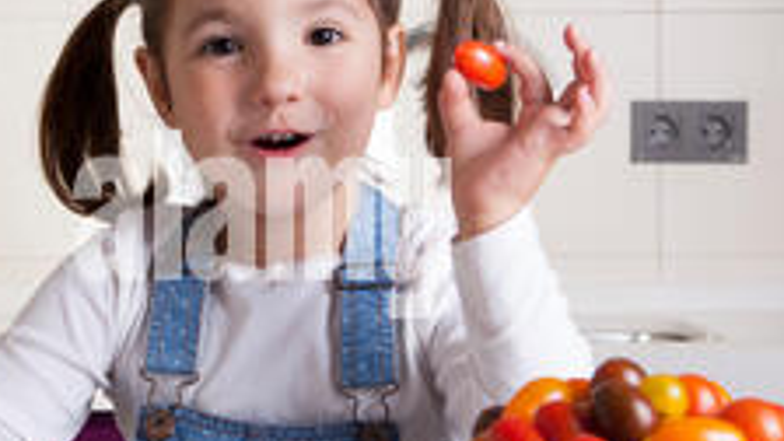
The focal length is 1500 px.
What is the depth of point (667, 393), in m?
0.66
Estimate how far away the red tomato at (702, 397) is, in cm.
67.4
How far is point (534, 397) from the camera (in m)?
0.71
